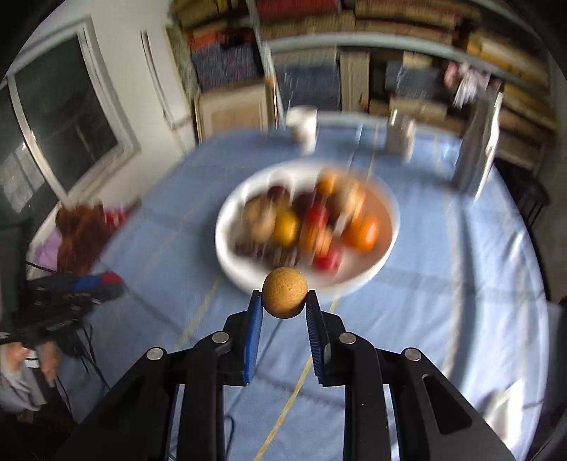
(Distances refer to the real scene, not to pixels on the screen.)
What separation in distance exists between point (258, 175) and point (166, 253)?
0.813 feet

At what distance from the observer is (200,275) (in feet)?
1.012

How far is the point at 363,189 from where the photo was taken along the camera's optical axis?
32.7 centimetres

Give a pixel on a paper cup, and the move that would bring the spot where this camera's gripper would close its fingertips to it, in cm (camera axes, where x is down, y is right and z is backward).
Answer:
(301,125), offset (-30.0, 3.6, -31.3)

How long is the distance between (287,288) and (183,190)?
0.460m

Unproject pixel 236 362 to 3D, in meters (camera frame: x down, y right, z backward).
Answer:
(0.044, -0.018, -0.071)

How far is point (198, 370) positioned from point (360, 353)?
0.187 ft

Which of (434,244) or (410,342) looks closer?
(410,342)

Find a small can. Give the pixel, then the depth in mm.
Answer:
(400,133), 358 mm

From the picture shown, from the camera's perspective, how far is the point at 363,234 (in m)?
0.251

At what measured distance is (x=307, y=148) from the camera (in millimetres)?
494

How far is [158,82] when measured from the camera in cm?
98.3

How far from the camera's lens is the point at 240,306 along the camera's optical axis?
0.868ft

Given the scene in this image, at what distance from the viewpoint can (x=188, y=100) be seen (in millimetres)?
1268

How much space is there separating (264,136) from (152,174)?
1055mm

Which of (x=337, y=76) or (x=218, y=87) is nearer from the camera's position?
(x=337, y=76)

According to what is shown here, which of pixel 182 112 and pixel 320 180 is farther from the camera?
pixel 182 112

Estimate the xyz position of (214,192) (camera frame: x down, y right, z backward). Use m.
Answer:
(-0.105, -0.150, -0.441)

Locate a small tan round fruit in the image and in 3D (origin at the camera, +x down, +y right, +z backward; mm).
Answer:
(284, 294), at (27, 0, -109)

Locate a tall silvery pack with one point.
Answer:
(478,149)

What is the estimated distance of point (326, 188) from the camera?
13.03 inches
